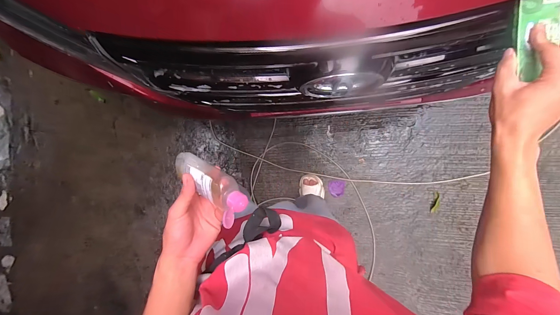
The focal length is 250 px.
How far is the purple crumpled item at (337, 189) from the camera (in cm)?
126.6
